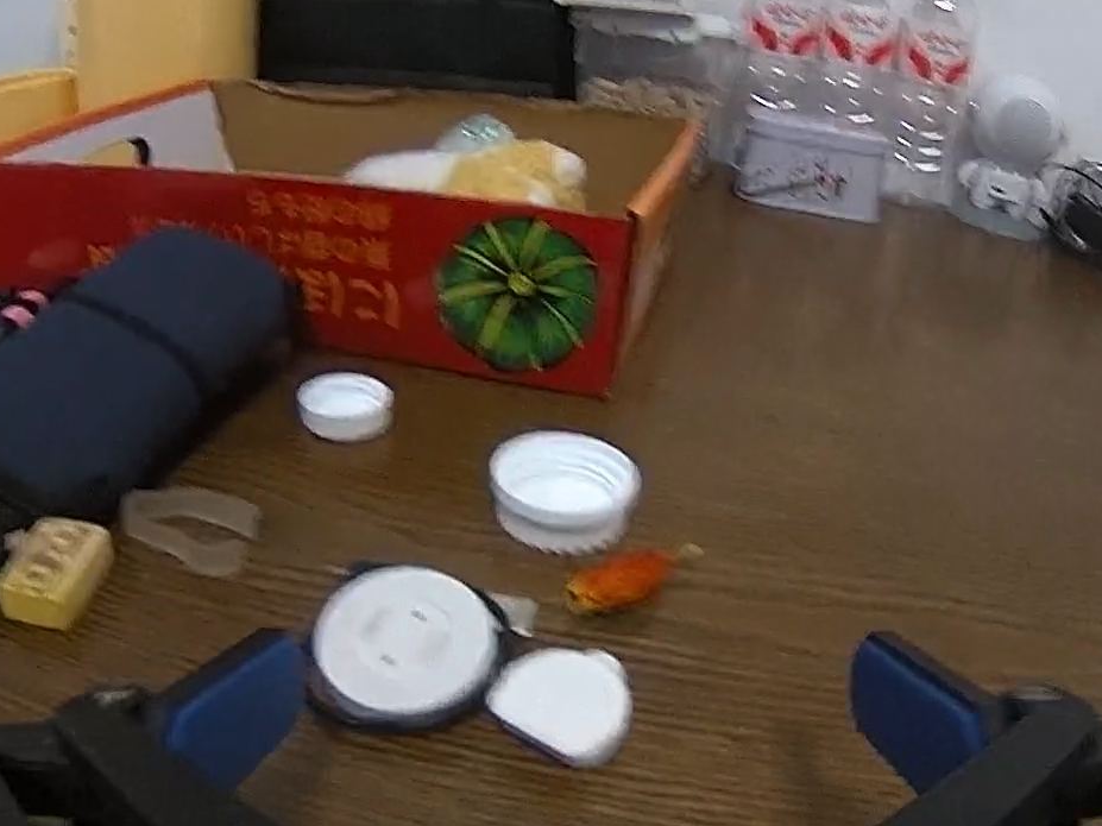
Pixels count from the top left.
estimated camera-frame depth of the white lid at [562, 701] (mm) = 182
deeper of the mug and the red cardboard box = mug
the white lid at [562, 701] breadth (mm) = 30
